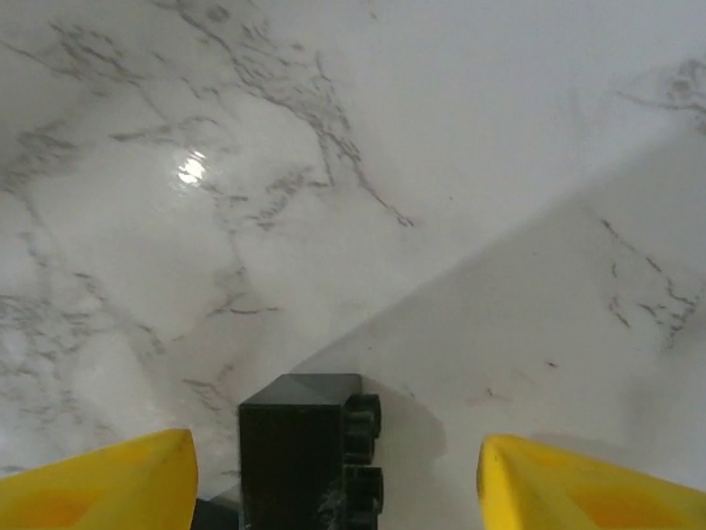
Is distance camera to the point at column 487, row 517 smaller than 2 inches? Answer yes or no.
no
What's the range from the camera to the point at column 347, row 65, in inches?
~4.8 inches
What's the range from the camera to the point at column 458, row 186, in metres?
~0.118 metres
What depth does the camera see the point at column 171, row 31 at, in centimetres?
~12.9 centimetres
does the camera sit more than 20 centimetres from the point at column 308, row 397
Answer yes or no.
no
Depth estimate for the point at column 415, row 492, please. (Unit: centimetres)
~11.8 centimetres
